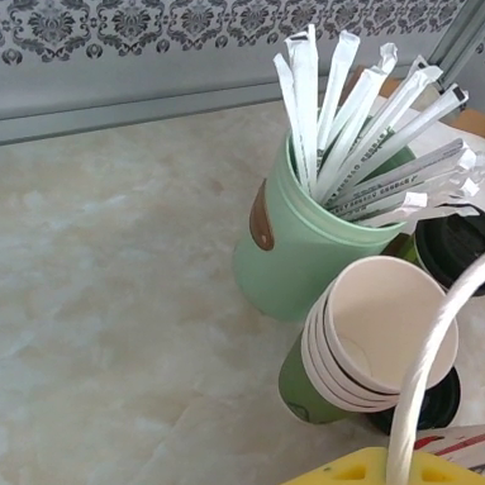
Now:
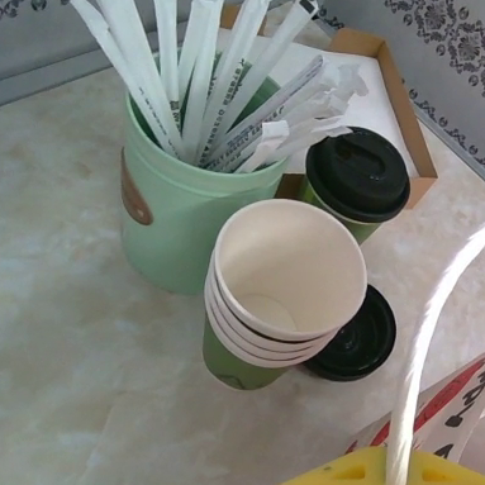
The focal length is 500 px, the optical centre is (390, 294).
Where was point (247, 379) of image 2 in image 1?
[315, 412]
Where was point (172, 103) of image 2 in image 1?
[319, 151]
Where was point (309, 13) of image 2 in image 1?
[459, 100]
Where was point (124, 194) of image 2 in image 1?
[253, 218]
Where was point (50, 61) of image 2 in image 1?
[212, 88]
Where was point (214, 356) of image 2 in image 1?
[291, 382]
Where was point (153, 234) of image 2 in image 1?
[268, 259]
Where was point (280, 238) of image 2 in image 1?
[383, 292]
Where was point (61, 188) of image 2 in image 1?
[195, 198]
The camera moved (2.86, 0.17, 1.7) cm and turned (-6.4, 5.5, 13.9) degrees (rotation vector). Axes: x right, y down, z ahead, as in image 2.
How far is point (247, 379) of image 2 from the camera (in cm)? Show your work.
Same point in image 1: (315, 412)
Lens distortion: small
With the camera's turn undone = (315, 412) rotated by (6.4, -5.5, -13.9) degrees = (292, 376)
Shift in x = 292 - 247 = 45 px
Pixels from centre = 292 - 390 = -98 px
Depth = (focal length * move right - pixels from centre * move ahead) / shift = (500 * 2.86 - (-98) * 1.7) / 45 = (1430 - (-166.6)) / 45 = 1596.6 / 45 = 35.5 cm
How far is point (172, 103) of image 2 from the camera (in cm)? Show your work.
Same point in image 1: (319, 151)
Lens distortion: small
With the camera's turn undone = (319, 151) rotated by (6.4, -5.5, -13.9) degrees = (224, 114)
Shift in x = 224 - 172 = 52 px
Pixels from centre = 224 - 390 = -166 px
Depth = (focal length * move right - pixels from centre * move ahead) / shift = (500 * 2.86 - (-166) * 1.7) / 52 = (1430 - (-282.2)) / 52 = 1712.2 / 52 = 32.9 cm
